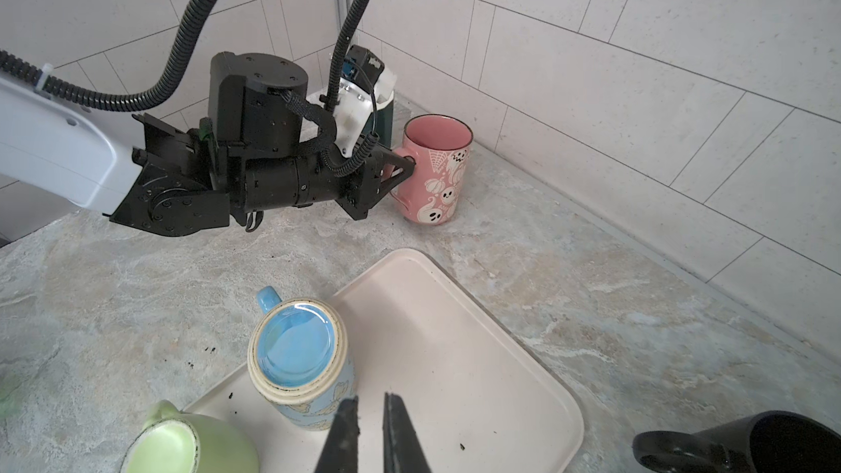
Out of the light green mug at [192, 460] and the black mug at [772, 457], the TCP is closer to the light green mug.
The forward offset of the pale pink tray at [433, 352] from the gripper's fingertips along the gripper's pointing direction is 22.1 centimeters.
The off-center distance of the pink mug at [426, 129] from the gripper centerline is 8.1 centimeters to the right.
Compared with the jaws, the pale pink tray at [433, 352] is off to the right.
Depth-wise, along the approach, the pink mug at [426, 129] lies in front of the fingers by 40.2 centimeters.
